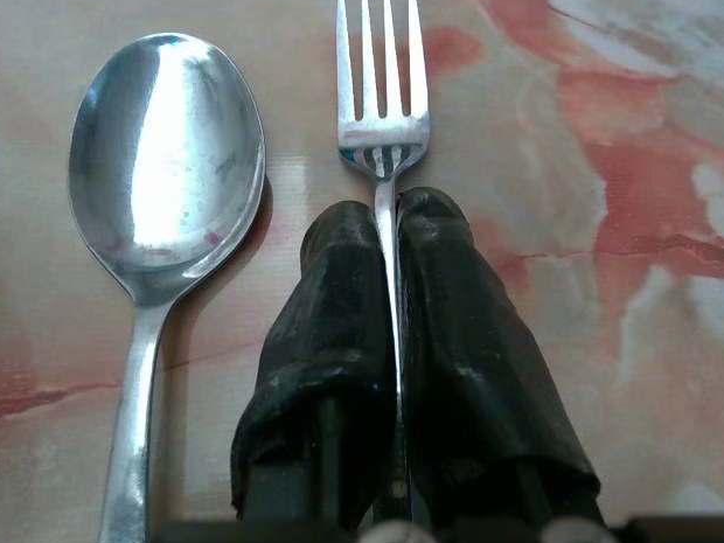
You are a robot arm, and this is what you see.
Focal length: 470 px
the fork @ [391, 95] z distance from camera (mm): 125
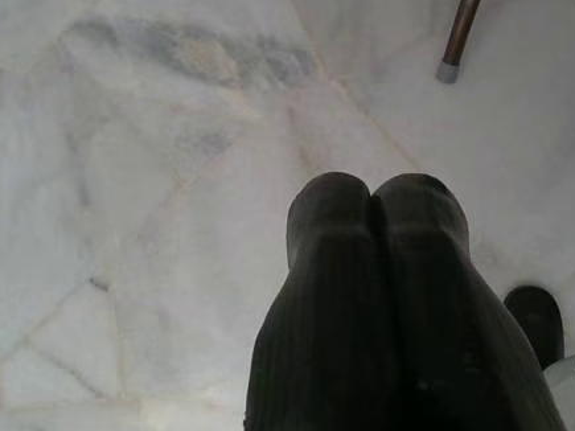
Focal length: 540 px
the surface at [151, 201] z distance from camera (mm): 662
